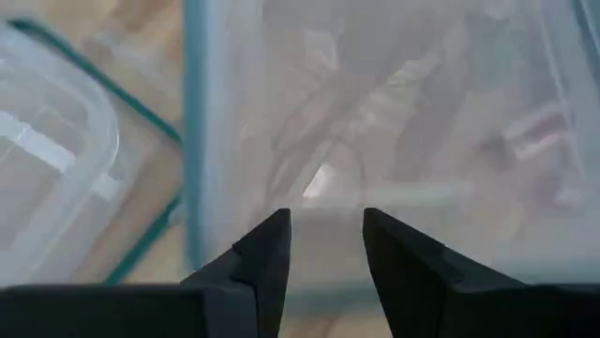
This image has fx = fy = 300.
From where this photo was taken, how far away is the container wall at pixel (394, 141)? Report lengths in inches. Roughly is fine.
8 in
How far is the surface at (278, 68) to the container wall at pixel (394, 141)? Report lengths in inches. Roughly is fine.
4 in
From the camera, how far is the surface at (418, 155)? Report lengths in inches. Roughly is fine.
8 in
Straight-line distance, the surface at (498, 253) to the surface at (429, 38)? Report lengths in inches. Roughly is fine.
6 in
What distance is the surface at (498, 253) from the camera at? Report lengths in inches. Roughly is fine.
7 in
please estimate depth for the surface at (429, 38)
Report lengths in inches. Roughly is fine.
8 in
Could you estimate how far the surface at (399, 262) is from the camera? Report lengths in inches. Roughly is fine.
3 in
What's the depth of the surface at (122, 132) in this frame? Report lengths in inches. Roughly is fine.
8 in
